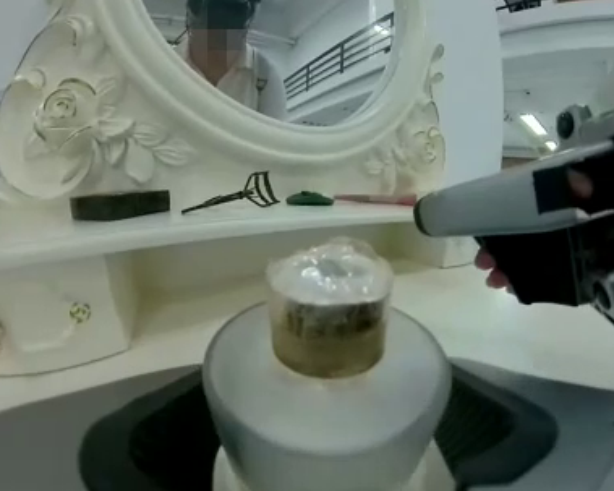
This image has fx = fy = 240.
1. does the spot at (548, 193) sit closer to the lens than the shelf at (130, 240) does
yes
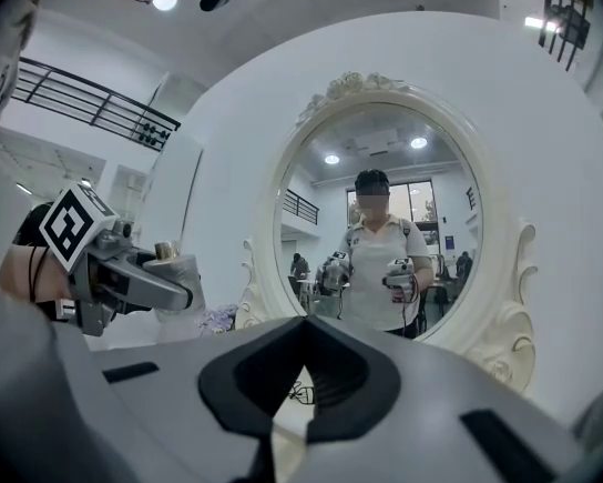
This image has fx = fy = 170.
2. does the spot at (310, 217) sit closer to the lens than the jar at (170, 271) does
no
